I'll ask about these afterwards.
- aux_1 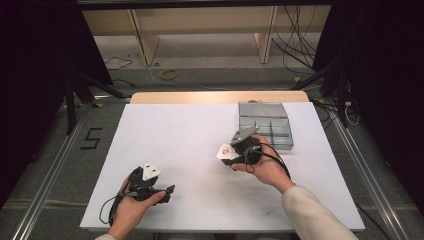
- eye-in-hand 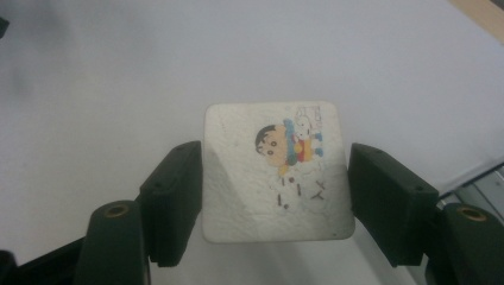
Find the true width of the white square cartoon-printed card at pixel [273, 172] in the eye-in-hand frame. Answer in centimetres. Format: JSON {"estimate_cm": 5.0}
